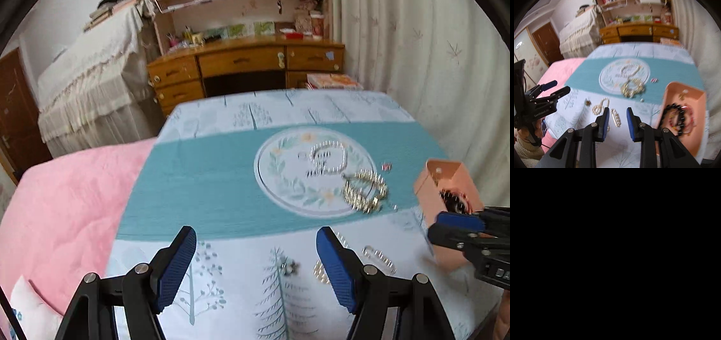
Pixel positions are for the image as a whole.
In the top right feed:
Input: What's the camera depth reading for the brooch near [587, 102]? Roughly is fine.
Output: 257 mm
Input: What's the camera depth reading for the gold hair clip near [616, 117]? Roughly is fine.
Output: 204 mm
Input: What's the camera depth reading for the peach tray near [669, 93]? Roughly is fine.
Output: 192 mm
